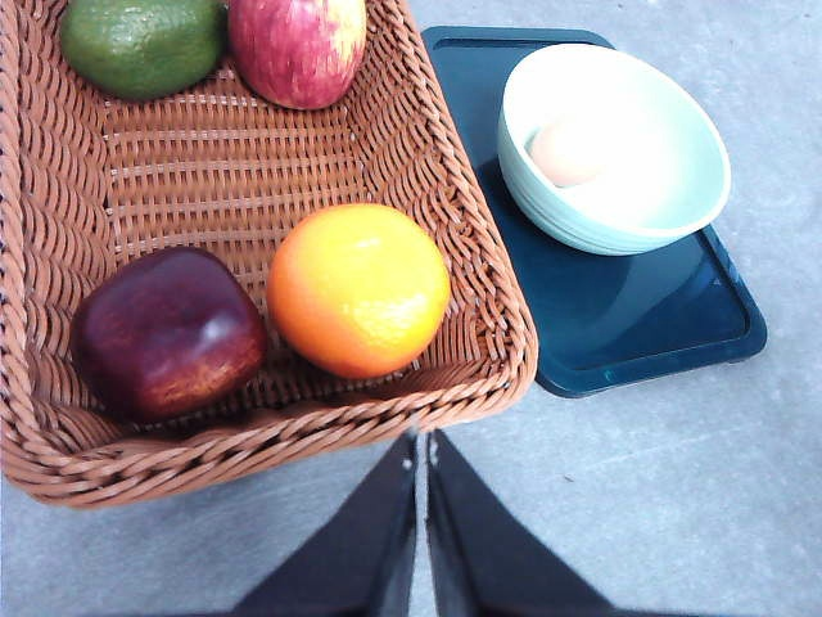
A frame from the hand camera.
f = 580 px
[INFO] grip width for the orange: 73 millimetres
